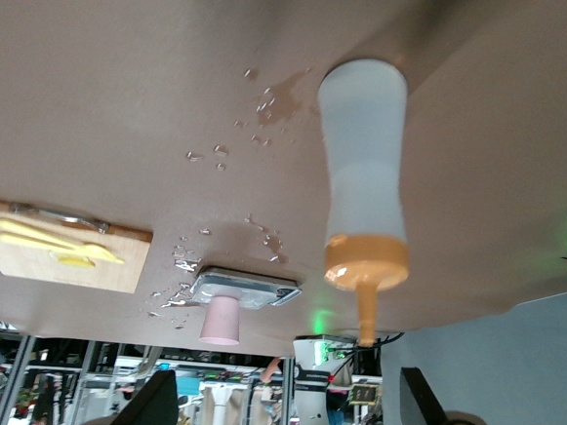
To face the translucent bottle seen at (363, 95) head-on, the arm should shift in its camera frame up.
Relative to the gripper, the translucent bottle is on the right.
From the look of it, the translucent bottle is 27.0 centimeters from the camera.
